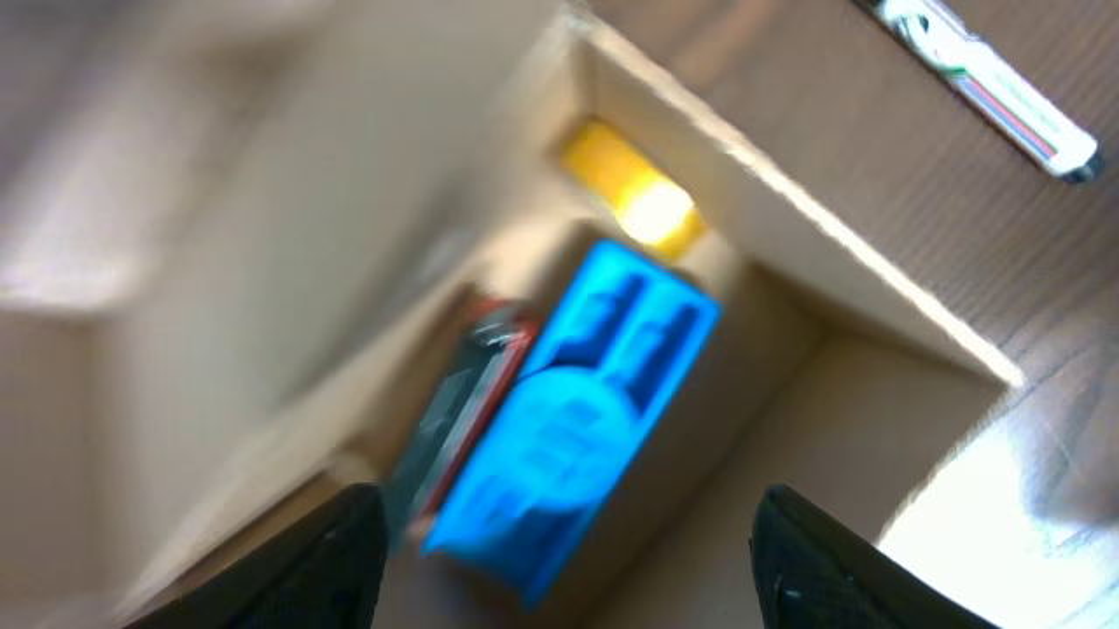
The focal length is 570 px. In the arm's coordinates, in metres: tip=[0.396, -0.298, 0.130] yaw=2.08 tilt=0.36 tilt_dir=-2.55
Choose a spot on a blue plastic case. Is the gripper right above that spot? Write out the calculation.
Blue plastic case: pixel (612, 357)
Going straight down, the gripper lands at: (570, 377)
Offset right in the picture ≈ 0.016 m
Offset up in the picture ≈ 0.007 m
Picture right, in the arm's axes = (cos(yaw), sin(yaw)) = (cos(2.08), sin(2.08)) = (-0.487, 0.873)
Picture up, in the arm's axes = (-sin(yaw), cos(yaw)) = (-0.873, -0.487)
Move = offset right · picture right + offset up · picture up = 0.016 · (-0.487, 0.873) + 0.007 · (-0.873, -0.487) = (-0.014, 0.011) m
New position = tip + move = (0.396, -0.298) + (-0.014, 0.011) = (0.382, -0.287) m
Distance to move = √((-0.014)² + 0.011²) = 0.018 m
Lined up (within 0.02 m)? 0.018 < 0.02, so yes
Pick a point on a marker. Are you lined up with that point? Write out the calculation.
Marker: pixel (1020, 114)
Going straight down, the gripper lands at: (570, 377)
Offset right in the picture ≈ 0.160 m
Offset up in the picture ≈ 0.098 m
Picture right, in the arm's axes = (cos(yaw), sin(yaw)) = (cos(2.08), sin(2.08)) = (-0.487, 0.873)
Picture up, in the arm's axes = (-sin(yaw), cos(yaw)) = (-0.873, -0.487)
Move = offset right · picture right + offset up · picture up = 0.160 · (-0.487, 0.873) + 0.098 · (-0.873, -0.487) = (-0.163, 0.092) m
New position = tip + move = (0.396, -0.298) + (-0.163, 0.092) = (0.233, -0.206) m
Distance to move = √((-0.163)² + 0.092²) = 0.187 m
Lined up (within 0.02 m)? 0.187 ≥ 0.02, so no
